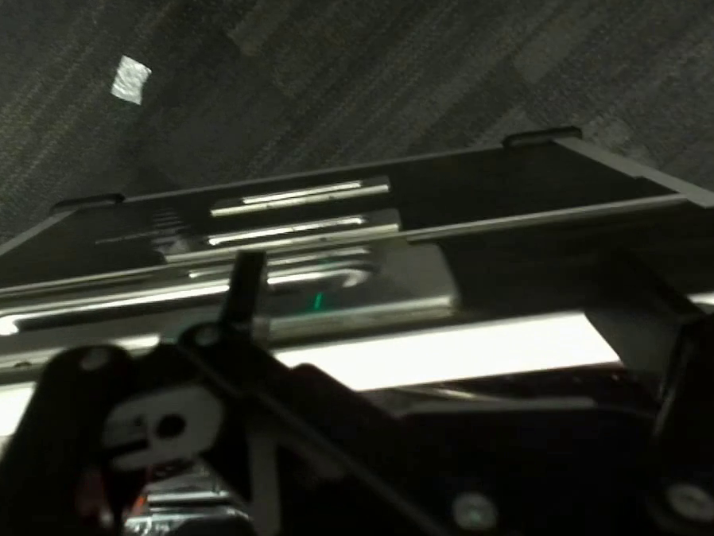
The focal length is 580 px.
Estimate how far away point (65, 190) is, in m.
1.05
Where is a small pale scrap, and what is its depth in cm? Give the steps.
Position in the image: (133, 72)
Edge pixels: (124, 100), (137, 61)
Apparent span = √((137 - 124)² + (100 - 61)²) = 41 px
Actual span ≈ 6.7 cm
Depth = focal length × actual span / apparent span = 580 × 6.7 / 41 = 94.8 cm
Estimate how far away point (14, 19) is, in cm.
95.1
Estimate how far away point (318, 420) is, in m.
0.08
